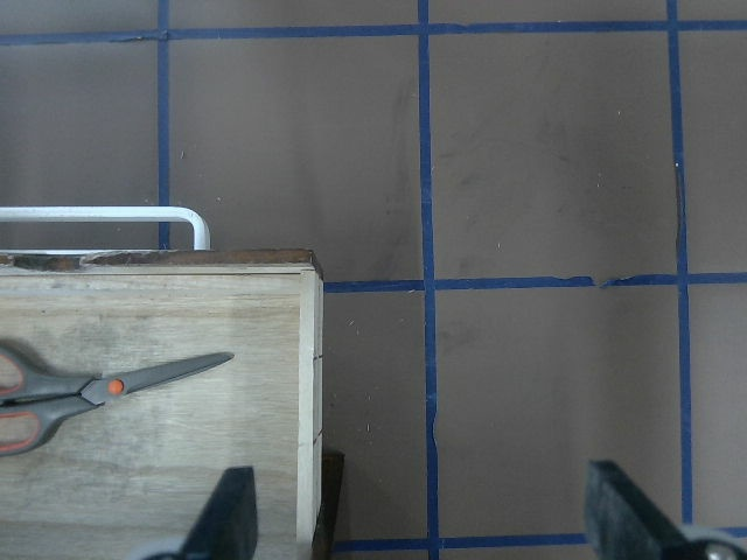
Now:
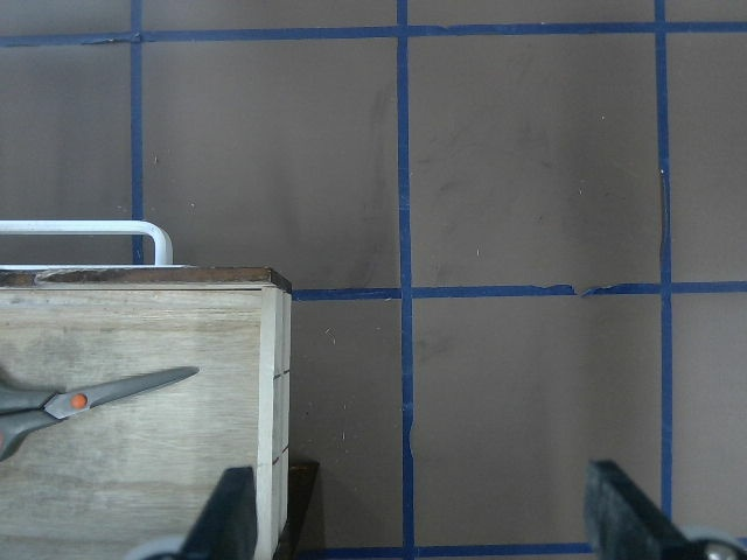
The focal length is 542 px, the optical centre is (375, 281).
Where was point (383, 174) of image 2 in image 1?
[406, 168]
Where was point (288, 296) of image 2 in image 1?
[321, 284]
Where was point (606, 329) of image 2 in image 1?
[625, 319]
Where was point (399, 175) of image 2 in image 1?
[422, 169]
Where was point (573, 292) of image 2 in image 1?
[592, 283]
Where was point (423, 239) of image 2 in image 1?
[445, 232]
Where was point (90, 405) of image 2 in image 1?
[126, 391]
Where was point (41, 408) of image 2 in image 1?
[78, 394]
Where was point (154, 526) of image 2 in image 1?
[190, 511]
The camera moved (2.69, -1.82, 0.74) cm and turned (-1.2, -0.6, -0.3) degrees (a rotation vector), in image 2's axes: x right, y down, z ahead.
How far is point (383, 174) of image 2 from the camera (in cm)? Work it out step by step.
Same point in image 1: (406, 168)
Lens distortion: small
Without the rotation = (406, 168) rotated by (1.2, 0.6, 0.3) degrees = (412, 156)
Parallax in x = 412 − 383 = 29 px
Pixels from centre = 412 − 375 = 37 px
Depth = (focal length × move right − pixels from centre × move ahead) / parallax = (542 × 2.69 − 37 × 0.74) / 29 = (1457.98 − 27.38) / 29 = 1430.6 / 29 = 49.3 cm
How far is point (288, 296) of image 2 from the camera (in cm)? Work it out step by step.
Same point in image 1: (321, 284)
Lens distortion: small
Without the rotation = (321, 284) rotated by (1.2, 0.6, 0.3) degrees = (327, 272)
Parallax in x = 327 − 288 = 39 px
Pixels from centre = 327 − 375 = -48 px
Depth = (focal length × move right − pixels from centre × move ahead) / parallax = (542 × 2.69 − (-48) × 0.74) / 39 = (1457.98 − (-35.52)) / 39 = 1493.5 / 39 = 38.3 cm
